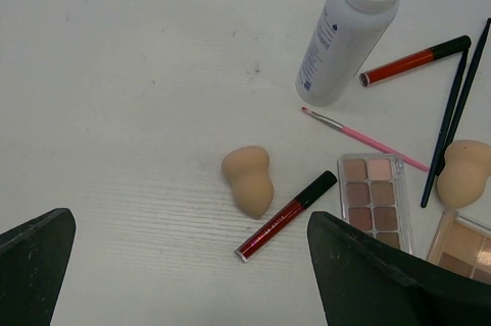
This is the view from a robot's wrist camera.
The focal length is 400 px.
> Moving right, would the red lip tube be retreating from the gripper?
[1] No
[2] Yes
[2] Yes
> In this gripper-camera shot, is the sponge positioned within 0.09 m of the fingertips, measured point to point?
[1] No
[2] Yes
[1] No
